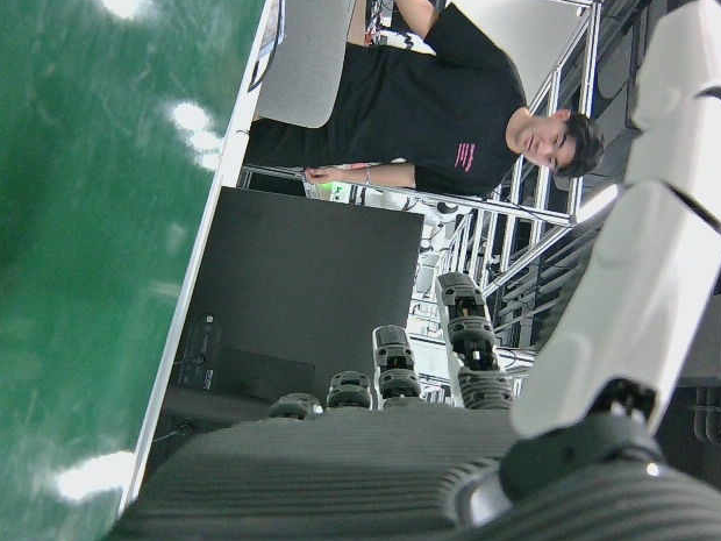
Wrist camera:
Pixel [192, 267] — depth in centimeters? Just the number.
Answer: 27.2
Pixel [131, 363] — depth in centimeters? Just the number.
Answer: 22.3
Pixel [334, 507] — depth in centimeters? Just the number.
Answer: 7.2
